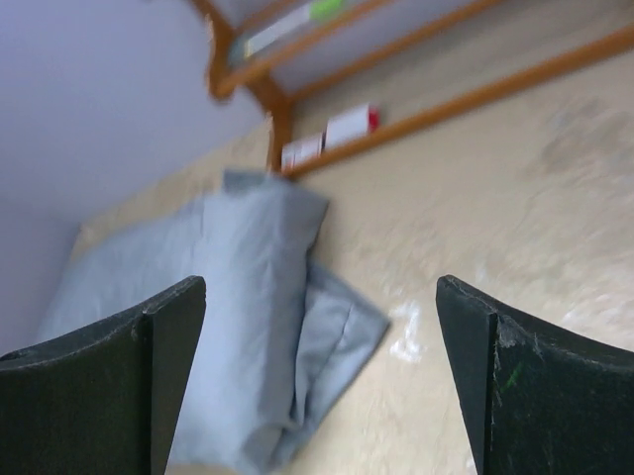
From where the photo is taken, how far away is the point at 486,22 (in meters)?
0.507

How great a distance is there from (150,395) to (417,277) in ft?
1.075

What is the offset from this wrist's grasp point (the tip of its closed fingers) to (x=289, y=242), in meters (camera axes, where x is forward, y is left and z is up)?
(0.289, 0.037, 0.016)

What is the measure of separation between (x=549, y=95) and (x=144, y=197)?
731 mm

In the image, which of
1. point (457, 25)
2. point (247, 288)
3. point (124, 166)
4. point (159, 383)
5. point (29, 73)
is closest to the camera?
point (159, 383)

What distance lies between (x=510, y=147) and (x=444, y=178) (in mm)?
74

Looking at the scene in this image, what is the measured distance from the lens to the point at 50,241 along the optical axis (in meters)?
0.885

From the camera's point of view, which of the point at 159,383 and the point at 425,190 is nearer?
the point at 159,383

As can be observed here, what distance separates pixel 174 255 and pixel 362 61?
0.405m

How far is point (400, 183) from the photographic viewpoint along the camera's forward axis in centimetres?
46.4

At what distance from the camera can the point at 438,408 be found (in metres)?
0.332

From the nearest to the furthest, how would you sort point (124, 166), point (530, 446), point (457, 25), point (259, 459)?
point (530, 446) < point (259, 459) < point (457, 25) < point (124, 166)

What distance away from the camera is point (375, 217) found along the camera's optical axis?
1.510 ft

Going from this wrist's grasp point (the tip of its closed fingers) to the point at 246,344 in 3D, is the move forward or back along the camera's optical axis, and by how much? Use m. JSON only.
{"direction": "forward", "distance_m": 0.218}

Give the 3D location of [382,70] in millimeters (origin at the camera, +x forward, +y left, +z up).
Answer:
(573, -88, 255)

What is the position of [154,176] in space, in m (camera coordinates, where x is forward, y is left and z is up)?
(0.820, 0.359, 0.140)

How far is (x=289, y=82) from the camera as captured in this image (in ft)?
2.123

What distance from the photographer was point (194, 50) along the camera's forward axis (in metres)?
0.592

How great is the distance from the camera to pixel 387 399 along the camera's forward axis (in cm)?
35.8

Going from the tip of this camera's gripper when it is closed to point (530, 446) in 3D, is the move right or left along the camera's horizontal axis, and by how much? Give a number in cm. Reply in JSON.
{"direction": "right", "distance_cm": 4.6}

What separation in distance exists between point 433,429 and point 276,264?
8.51 inches

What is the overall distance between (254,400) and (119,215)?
0.639 metres

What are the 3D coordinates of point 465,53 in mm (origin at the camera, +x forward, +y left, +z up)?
(504, -185, 247)

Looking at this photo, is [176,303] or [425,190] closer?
[176,303]

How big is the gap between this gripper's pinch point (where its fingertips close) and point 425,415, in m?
0.245

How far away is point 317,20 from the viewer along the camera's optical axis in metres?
0.435

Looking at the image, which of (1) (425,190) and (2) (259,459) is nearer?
(2) (259,459)
